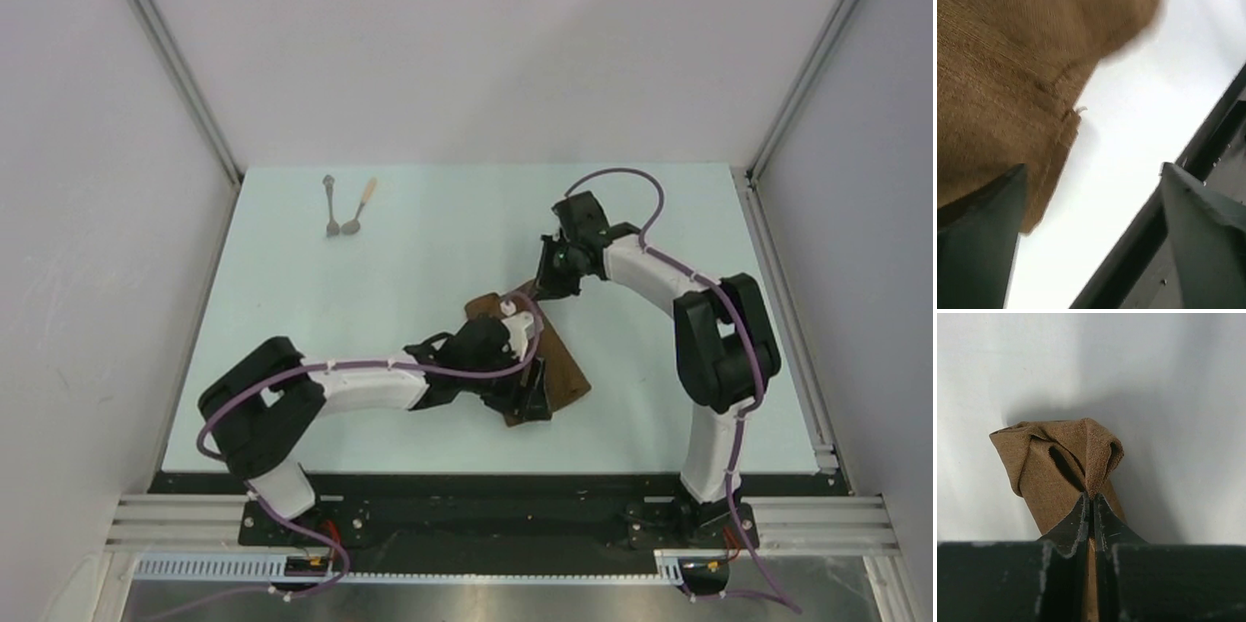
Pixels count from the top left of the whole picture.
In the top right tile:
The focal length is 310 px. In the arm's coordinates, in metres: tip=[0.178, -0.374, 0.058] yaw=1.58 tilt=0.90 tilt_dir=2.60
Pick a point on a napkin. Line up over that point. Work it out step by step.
Napkin: pixel (960, 60)
Going straight down, the gripper lands at: (1059, 150)
Offset right in the image ~ -0.050 m
Offset up in the image ~ 0.049 m
Image right, in the arm's axes = (cos(yaw), sin(yaw)) = (cos(1.58), sin(1.58)) = (-0.009, 1.000)
Image up, in the arm's axes = (-sin(yaw), cos(yaw)) = (-1.000, -0.009)
Move = offset right * image right + offset up * image up = -0.050 * (-0.009, 1.000) + 0.049 * (-1.000, -0.009) = (-0.049, -0.050) m
New position = tip + move = (0.178, -0.374) + (-0.049, -0.050) = (0.129, -0.424) m
Length of the move = sqrt((-0.049)**2 + (-0.050)**2) = 0.070 m
Lined up before moving (within 0.02 m)? 0.070 >= 0.02, so no
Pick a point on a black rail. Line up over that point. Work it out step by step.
Black rail: pixel (1222, 140)
Going straight down, the gripper lands at: (1059, 150)
Offset right in the image ~ 0.172 m
Offset up in the image ~ -0.016 m, after correcting for the viewing angle (in raw pixels, the point is above the landing spot)
Image right, in the arm's axes = (cos(yaw), sin(yaw)) = (cos(1.58), sin(1.58)) = (-0.009, 1.000)
Image up, in the arm's axes = (-sin(yaw), cos(yaw)) = (-1.000, -0.009)
Move = offset right * image right + offset up * image up = 0.172 * (-0.009, 1.000) + (-0.016) * (-1.000, -0.009) = (0.014, 0.172) m
New position = tip + move = (0.178, -0.374) + (0.014, 0.172) = (0.192, -0.202) m
Length of the move = sqrt(0.014**2 + 0.172**2) = 0.173 m
Lined up before moving (within 0.02 m)? 0.173 >= 0.02, so no
